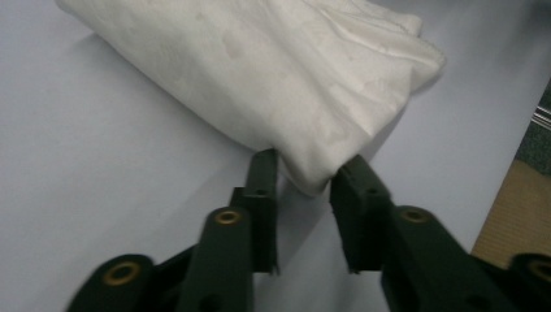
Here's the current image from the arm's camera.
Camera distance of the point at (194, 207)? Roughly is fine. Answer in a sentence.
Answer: The picture puts the point at (194, 207) at a depth of 12 cm.
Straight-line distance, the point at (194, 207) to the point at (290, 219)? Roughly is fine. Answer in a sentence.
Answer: From the point at (194, 207) to the point at (290, 219) it is 4 cm.
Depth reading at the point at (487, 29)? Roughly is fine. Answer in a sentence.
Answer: Seen from the camera, the point at (487, 29) lies at a depth of 18 cm.
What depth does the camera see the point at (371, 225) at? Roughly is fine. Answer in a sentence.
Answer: Along the camera's viewing axis, the point at (371, 225) is 7 cm out.
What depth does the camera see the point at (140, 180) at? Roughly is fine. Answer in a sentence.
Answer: From where the picture was taken, the point at (140, 180) is about 12 cm away.
